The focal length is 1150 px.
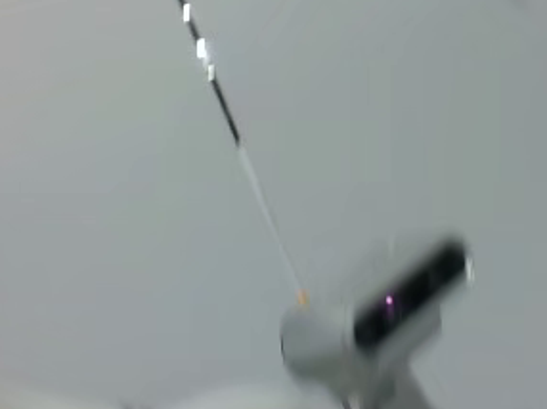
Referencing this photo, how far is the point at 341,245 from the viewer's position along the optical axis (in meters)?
0.84

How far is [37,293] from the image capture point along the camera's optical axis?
827mm

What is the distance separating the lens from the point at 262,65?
84.0cm

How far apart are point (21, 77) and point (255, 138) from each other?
0.17 m

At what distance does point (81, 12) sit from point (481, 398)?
39.9 centimetres

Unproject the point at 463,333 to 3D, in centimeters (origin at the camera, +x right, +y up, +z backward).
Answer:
(13.8, -9.4, -83.9)

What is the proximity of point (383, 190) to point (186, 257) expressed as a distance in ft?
0.49

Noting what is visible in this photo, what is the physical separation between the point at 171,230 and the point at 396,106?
0.613 ft

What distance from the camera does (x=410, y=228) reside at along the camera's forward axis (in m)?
0.84

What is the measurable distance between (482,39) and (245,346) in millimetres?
285

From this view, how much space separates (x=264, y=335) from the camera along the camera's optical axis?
83.2cm

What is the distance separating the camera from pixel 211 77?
0.84 m

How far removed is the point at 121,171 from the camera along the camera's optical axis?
832mm

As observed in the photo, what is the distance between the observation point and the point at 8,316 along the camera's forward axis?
2.707 feet

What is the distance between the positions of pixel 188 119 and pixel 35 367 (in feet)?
0.66

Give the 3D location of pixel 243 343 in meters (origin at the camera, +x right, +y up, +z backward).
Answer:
(-0.021, -0.098, -0.832)

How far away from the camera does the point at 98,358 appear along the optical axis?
826 millimetres

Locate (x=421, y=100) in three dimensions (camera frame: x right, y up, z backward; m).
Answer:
(0.109, 0.077, -0.845)
